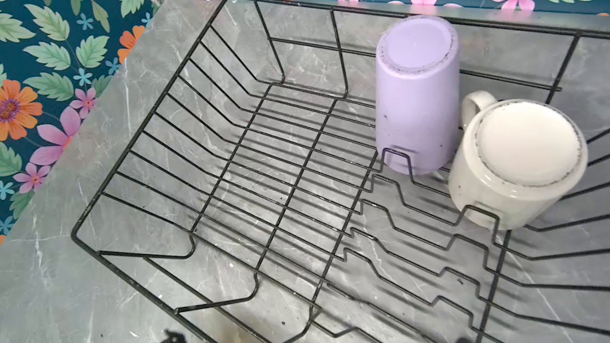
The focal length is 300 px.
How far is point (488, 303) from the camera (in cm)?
27.6
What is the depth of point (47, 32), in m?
0.573
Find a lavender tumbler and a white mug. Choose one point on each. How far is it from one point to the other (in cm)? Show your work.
Lavender tumbler: pixel (416, 48), depth ≈ 22.9 cm
White mug: pixel (519, 164), depth ≈ 22.3 cm
Difference across the image ≈ 11.0 cm
Depth difference = 22.9 − 22.3 = 0.6 cm
Straight-line distance = √(difference across the image² + depth difference²) = √(11.0² + 0.6²) = 11.0 cm
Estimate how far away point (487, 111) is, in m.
0.246
